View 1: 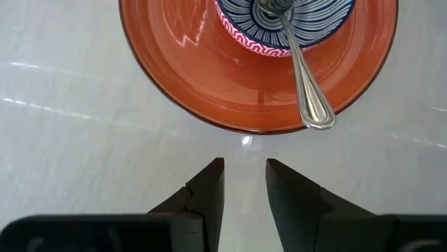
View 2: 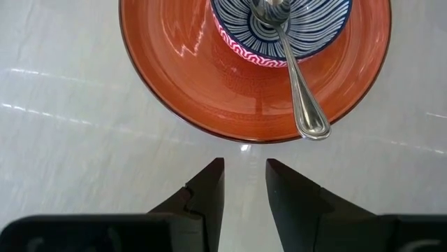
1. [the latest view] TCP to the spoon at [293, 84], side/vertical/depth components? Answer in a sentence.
The gripper-frame move from the fingertips to the spoon at [293, 84] is 3.6 centimetres right, 3.1 centimetres up and 5.8 centimetres forward.
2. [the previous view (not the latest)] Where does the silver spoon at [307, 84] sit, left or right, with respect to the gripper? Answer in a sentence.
With the gripper as reference, the silver spoon at [307, 84] sits to the right.
